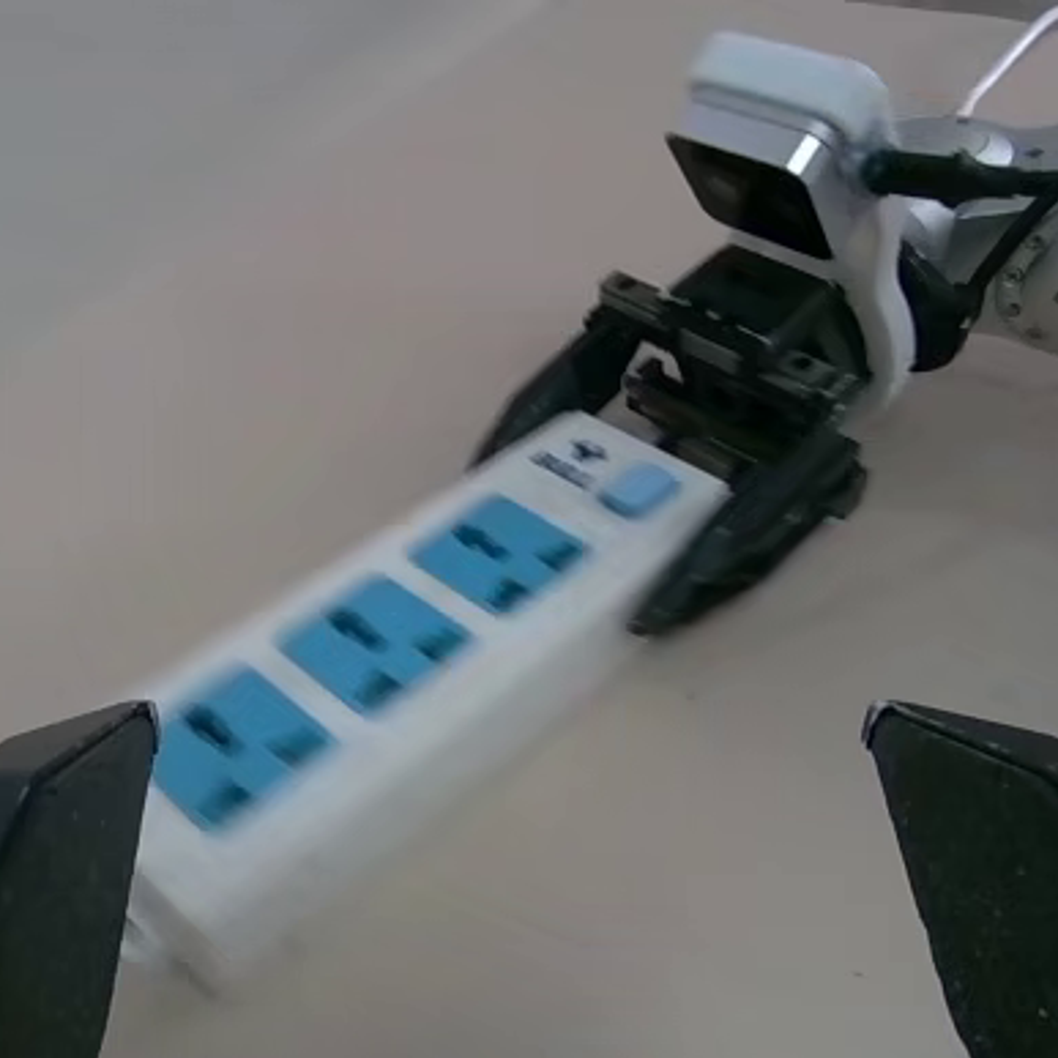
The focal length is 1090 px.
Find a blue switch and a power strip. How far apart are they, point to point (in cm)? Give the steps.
Blue switch: pixel (641, 485), depth ≈ 28.4 cm
Power strip: pixel (356, 709), depth ≈ 24.2 cm
Gap in the image plane ≈ 9.2 cm
Depth gap = 28.4 - 24.2 = 4.2 cm
Straight-line distance = sqrt(gap in the image plane^2 + depth gap^2) = sqrt(9.2^2 + 4.2^2) = 10.1 cm
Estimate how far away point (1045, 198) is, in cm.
28.6
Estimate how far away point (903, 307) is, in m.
0.298
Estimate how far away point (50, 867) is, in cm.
7.6
